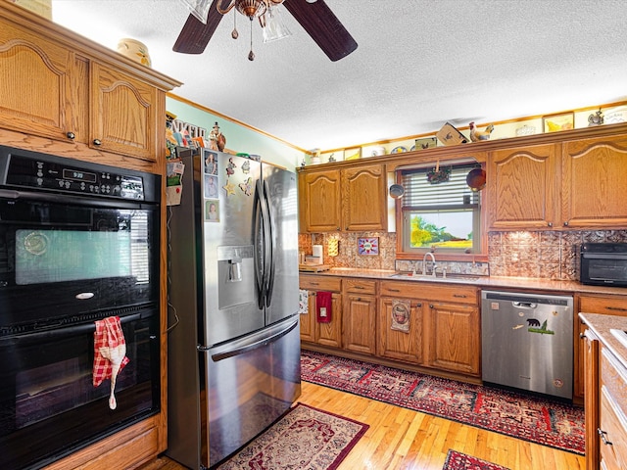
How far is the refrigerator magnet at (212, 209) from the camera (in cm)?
177.1
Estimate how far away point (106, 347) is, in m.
1.479
